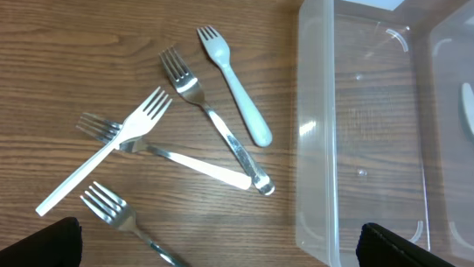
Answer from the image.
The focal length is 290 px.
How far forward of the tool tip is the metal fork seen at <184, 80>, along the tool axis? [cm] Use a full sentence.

Projected onto the approach axis, the distance from the fingertips to the metal fork seen at <184, 80> comes to 23.6 centimeters.

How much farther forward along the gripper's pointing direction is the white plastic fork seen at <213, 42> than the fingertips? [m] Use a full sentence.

The white plastic fork seen at <213, 42> lies ahead of the gripper tips, along the gripper axis, by 0.269 meters.

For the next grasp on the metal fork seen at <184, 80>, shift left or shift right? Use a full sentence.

In the photo, the metal fork seen at <184, 80> is found to the left of the gripper.

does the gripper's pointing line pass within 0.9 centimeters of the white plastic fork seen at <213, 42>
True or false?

false

